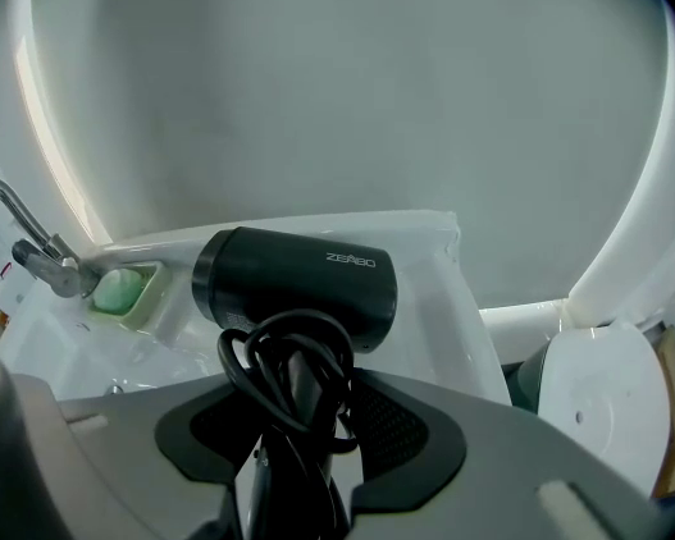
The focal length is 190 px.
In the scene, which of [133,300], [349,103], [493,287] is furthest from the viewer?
[493,287]

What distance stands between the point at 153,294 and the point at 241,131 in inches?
9.83

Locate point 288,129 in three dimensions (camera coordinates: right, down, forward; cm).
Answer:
(-6.3, -19.6, 23.2)

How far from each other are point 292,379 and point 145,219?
0.490m

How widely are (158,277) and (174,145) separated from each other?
22.9 centimetres

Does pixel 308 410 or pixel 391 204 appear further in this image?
pixel 391 204

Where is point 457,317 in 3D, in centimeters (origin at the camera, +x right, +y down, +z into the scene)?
(11.0, 4.2, 16.2)

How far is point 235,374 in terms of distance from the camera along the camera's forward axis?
0.072m

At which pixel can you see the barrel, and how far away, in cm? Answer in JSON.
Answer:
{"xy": [300, 291], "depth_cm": 11.8}

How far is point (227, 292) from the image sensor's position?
11.0 centimetres

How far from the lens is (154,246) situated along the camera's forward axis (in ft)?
0.541

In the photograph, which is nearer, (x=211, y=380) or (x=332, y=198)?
(x=211, y=380)

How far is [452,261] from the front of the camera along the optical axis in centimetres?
19.0

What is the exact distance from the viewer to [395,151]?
10.10 inches

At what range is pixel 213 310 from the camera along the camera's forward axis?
10.9cm

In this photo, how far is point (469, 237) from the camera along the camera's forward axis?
355 millimetres

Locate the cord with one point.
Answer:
(287,365)

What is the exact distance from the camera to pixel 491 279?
1.416 feet
